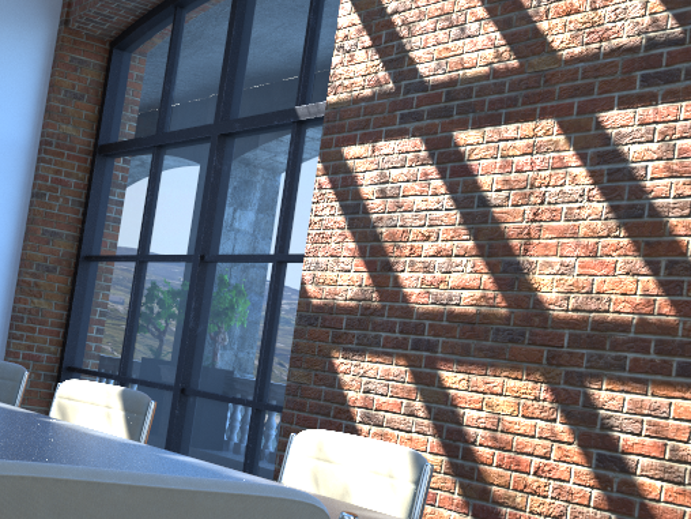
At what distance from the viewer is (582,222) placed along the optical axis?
443 cm

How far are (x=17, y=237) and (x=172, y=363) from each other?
1908 mm

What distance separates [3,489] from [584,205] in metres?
3.53

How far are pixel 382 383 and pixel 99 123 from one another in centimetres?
459

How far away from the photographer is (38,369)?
344 inches

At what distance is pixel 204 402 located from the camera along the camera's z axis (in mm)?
7235

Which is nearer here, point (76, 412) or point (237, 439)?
point (76, 412)

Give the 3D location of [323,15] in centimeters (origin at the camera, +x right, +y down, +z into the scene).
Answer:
(-13, -140, 692)

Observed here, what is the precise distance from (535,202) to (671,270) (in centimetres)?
70

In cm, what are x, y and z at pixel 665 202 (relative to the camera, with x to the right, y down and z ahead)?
(106, -19, 415)

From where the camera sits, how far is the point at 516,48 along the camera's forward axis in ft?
15.9

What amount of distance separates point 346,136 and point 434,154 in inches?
26.3

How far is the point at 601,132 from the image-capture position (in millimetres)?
4427

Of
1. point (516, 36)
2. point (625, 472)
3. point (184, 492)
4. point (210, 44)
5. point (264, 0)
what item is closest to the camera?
point (184, 492)

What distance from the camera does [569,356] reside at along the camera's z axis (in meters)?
4.37

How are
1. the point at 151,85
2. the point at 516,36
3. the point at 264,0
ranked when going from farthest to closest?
the point at 151,85 → the point at 264,0 → the point at 516,36

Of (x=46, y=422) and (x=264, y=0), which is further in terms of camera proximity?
(x=264, y=0)

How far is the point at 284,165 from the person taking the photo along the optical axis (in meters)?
6.97

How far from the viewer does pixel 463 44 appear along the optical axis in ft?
16.8

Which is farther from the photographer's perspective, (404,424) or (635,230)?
(404,424)

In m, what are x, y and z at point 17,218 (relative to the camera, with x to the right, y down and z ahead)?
(-2.43, -0.30, 8.75)

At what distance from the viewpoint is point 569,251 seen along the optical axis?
4451mm

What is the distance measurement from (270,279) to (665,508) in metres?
3.28
